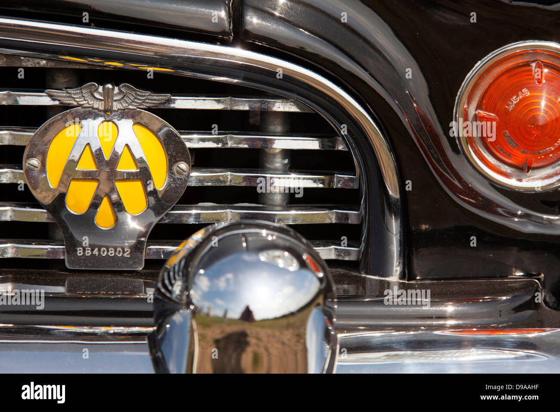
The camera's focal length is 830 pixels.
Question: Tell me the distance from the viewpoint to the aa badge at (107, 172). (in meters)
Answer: The depth is 0.57 meters.

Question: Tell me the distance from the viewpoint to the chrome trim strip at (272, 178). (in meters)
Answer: The depth is 0.58 meters.

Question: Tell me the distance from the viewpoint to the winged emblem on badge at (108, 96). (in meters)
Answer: The depth is 0.57 meters.

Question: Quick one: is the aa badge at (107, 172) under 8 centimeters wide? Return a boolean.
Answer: False

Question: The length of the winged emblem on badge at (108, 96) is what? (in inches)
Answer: It's about 3 inches long.

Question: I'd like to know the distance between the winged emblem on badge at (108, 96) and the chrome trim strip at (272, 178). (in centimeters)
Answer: Just about 13 centimeters.

